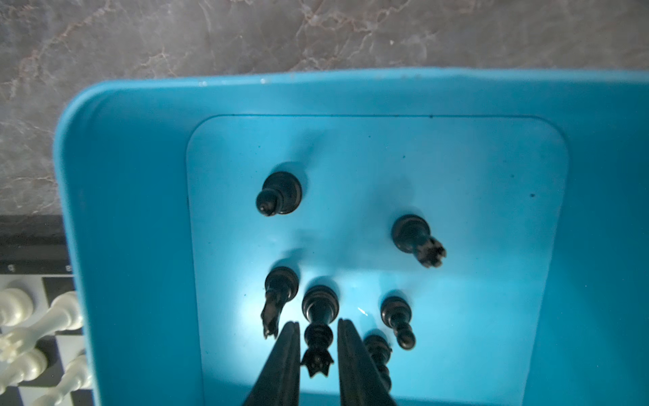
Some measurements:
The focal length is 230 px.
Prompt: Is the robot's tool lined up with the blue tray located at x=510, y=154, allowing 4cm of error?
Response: no

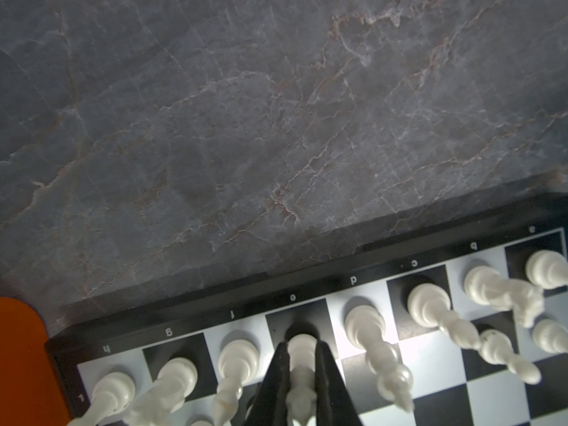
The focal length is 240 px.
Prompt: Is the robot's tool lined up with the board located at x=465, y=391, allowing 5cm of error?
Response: no

